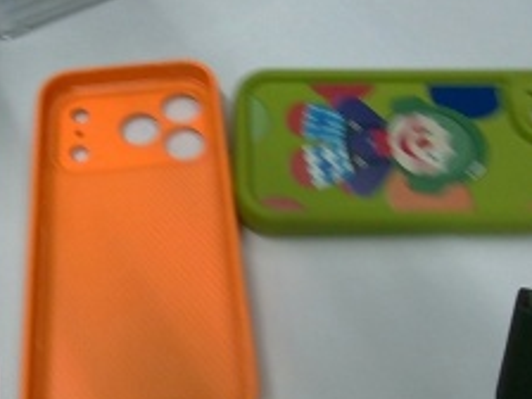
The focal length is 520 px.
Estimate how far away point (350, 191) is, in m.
0.19
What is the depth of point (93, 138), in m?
0.22
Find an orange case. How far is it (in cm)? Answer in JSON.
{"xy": [141, 376], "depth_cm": 17.3}
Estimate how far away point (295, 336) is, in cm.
18.0
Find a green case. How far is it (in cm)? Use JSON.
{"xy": [381, 150], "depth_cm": 20.0}
